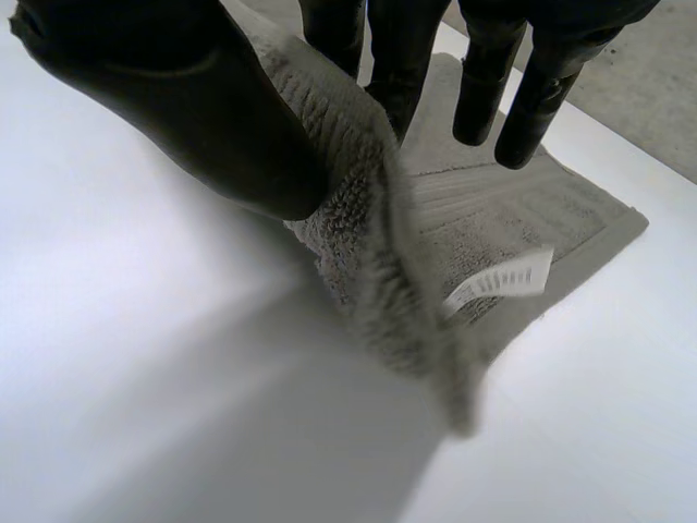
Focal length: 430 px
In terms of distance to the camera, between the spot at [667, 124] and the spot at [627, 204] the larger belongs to the spot at [667, 124].
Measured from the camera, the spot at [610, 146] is 53.7 centimeters away.
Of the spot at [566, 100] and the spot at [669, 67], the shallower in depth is the spot at [669, 67].
